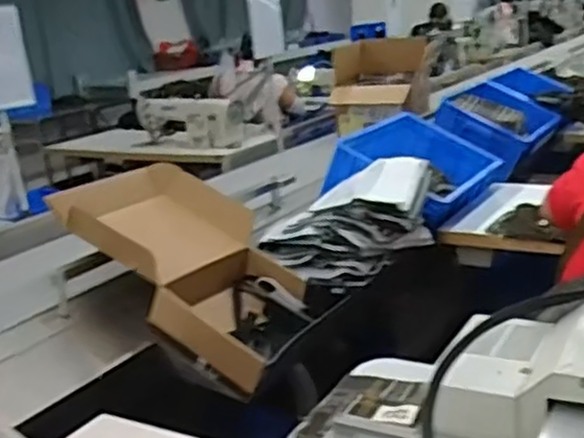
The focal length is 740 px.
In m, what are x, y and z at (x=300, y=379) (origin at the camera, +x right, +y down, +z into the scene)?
(0.019, 0.343, 1.583)

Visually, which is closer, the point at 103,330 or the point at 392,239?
the point at 103,330

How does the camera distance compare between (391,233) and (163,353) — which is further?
(391,233)

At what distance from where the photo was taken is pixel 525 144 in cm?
260.7

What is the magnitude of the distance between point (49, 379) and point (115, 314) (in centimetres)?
18.6

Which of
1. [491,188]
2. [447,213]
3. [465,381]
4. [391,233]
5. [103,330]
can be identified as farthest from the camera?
[491,188]

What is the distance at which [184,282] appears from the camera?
4.839ft

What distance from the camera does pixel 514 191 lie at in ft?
7.595

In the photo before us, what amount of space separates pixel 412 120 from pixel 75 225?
1.372 m

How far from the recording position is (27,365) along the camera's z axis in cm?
139.7

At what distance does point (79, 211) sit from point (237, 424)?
0.543 meters

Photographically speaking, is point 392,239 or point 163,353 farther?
point 392,239

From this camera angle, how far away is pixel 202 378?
1.456 m

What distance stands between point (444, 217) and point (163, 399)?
1.016 m

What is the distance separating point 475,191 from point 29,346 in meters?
1.453

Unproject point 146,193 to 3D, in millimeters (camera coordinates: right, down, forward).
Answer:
(-334, -58, 1718)

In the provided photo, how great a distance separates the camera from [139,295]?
5.254 ft

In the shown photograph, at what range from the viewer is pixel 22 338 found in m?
1.381

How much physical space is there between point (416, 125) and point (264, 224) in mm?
828

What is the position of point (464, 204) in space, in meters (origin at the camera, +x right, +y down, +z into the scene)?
(0.522, -0.043, 2.243)

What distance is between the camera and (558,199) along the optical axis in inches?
66.17

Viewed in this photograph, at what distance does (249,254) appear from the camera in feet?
5.504

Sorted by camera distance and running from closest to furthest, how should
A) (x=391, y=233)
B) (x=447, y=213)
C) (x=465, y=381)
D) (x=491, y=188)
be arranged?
(x=465, y=381) → (x=391, y=233) → (x=447, y=213) → (x=491, y=188)
